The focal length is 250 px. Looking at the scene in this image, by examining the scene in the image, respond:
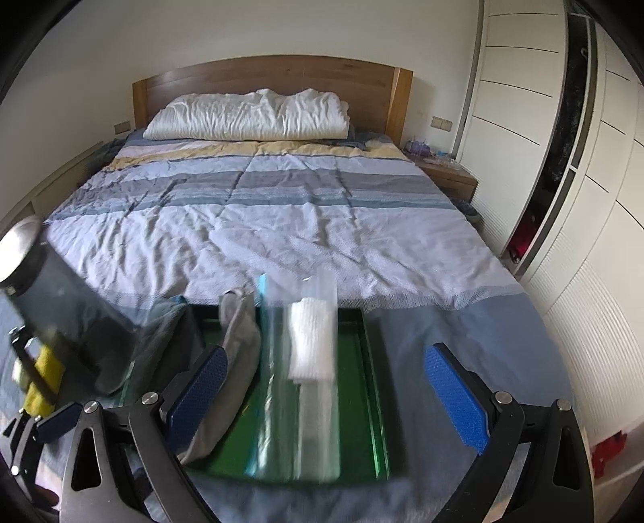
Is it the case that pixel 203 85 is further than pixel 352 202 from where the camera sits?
Yes

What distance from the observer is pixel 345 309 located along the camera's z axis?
344 mm

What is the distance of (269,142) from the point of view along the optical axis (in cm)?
100.5

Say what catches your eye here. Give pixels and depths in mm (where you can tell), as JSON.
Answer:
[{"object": "wardrobe", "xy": [563, 161]}, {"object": "yellow cloth", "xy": [52, 368]}, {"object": "white pillow", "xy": [249, 115], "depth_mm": 917}, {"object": "green tray", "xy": [361, 386], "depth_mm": 284}, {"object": "light grey cloth", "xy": [237, 350], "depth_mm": 262}, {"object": "round lid", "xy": [17, 249]}]

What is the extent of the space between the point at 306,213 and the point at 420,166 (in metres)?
1.039

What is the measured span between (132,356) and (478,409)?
1.290 feet

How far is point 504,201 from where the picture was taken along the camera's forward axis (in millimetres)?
1204

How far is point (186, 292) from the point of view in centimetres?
36.5

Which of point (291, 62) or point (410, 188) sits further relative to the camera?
point (291, 62)

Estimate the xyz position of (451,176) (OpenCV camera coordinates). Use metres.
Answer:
(0.760, -0.607, 1.337)

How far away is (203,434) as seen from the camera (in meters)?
0.199

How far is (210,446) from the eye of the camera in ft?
0.655

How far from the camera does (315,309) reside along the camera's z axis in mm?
302

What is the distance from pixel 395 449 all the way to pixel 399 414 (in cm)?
4.4

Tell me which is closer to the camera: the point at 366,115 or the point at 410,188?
the point at 410,188

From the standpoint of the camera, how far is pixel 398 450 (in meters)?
0.223

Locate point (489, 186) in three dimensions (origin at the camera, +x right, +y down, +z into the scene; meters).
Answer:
(1.036, -0.568, 1.310)

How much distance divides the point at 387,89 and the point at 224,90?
98.4 cm
